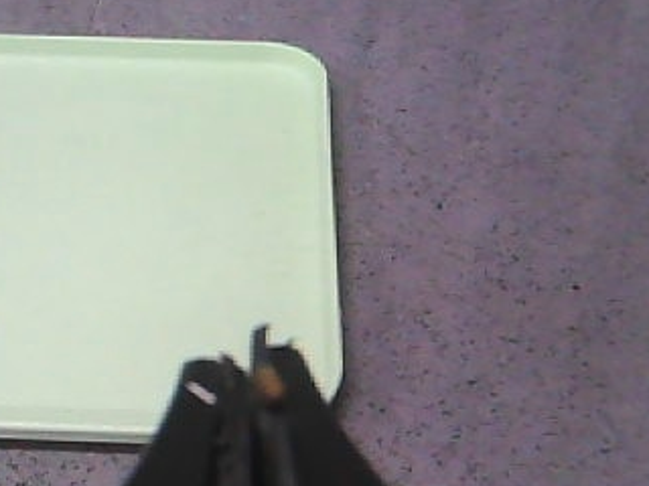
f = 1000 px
### Please identify which of the spot at column 445, row 63 and the spot at column 579, row 462 is nearest the camera.
The spot at column 579, row 462

### Let me know the depth of the spot at column 128, row 460. Report lengths in centimeters.
34.5 cm

### The spot at column 416, row 239 is how far from the spot at column 445, row 63 (centimeters)?
15.0 cm

### Say the depth of the spot at column 303, row 207. Report lengths in centimeters.
44.8 cm

### please estimate depth for the spot at column 532, row 169
Report lengths in centimeters.
48.2 cm

### How far away does the spot at column 560, row 197 sit from the point where this was shot (centimeters)?
46.7 cm

